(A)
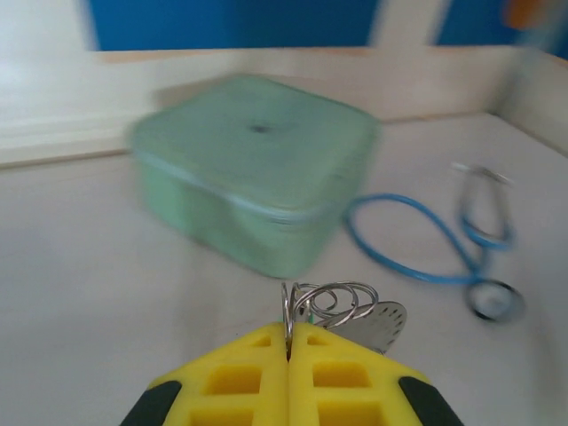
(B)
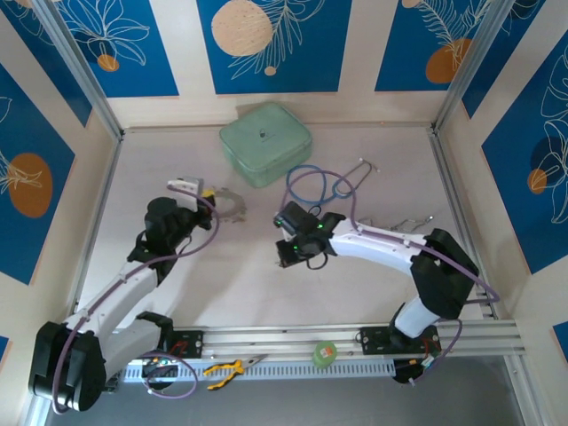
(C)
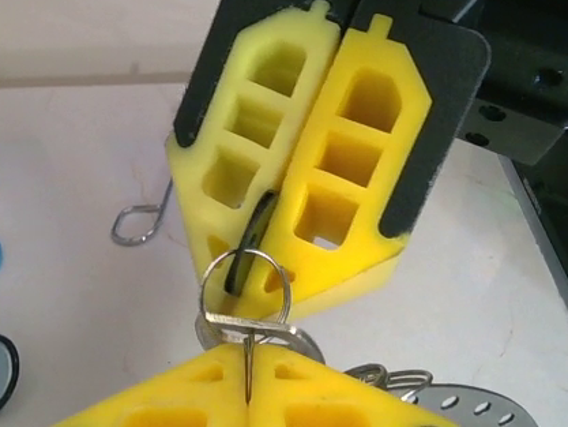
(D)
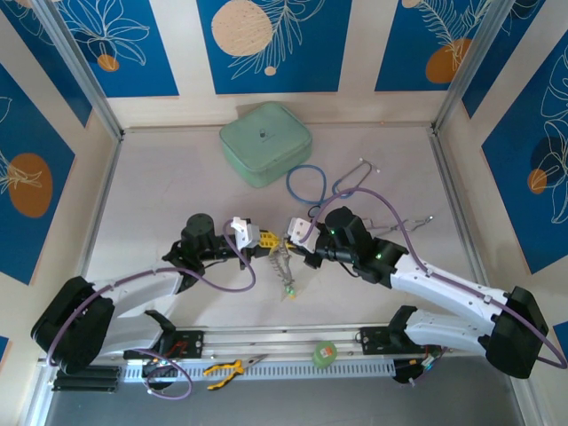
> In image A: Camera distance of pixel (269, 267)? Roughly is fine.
34 cm
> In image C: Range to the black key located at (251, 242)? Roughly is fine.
10 cm
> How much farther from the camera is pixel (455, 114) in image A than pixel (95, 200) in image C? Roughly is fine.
28 cm
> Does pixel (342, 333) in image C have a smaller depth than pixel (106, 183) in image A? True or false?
true
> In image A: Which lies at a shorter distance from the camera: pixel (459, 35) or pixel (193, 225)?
pixel (193, 225)
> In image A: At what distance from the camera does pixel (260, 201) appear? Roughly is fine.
30 cm
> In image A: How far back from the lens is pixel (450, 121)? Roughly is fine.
70 cm
